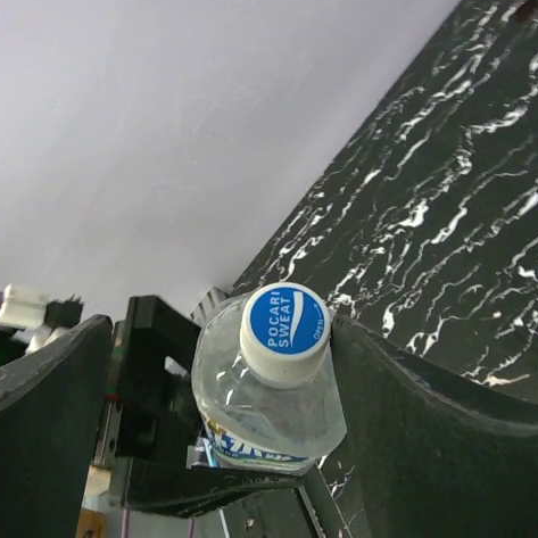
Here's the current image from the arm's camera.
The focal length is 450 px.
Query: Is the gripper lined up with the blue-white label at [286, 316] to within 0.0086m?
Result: No.
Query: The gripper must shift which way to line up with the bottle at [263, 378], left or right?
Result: Pretty sure it's right.
